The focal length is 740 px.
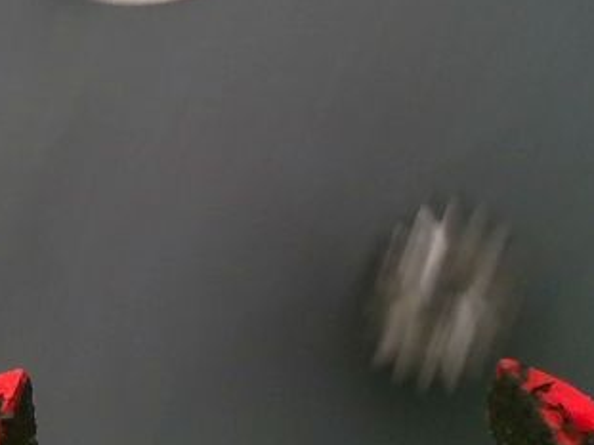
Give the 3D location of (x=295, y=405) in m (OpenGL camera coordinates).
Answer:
(-0.002, -0.067, -0.275)

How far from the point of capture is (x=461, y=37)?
0.843ft

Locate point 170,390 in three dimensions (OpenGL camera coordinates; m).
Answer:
(-0.046, -0.061, -0.266)

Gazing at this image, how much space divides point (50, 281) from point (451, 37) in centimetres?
16.3

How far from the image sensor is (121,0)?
24.0 cm

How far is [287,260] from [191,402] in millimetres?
63

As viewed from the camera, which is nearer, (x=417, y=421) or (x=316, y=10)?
(x=316, y=10)

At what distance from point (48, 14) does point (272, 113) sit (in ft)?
0.272

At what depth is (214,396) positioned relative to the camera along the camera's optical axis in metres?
0.272

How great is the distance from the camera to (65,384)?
25.7 cm

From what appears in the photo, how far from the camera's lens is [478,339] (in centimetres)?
27.4

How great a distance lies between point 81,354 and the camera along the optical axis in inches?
10.12

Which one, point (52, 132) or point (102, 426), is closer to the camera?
point (52, 132)

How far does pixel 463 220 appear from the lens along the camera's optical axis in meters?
0.269

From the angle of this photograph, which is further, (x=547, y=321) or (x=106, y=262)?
(x=547, y=321)

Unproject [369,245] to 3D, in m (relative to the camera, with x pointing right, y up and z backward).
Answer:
(0.025, -0.008, -0.268)

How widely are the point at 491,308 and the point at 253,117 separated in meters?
0.110

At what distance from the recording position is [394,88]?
0.844ft

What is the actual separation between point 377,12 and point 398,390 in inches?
5.36

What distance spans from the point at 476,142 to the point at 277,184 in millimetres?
71

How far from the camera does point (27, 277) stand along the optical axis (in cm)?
24.9
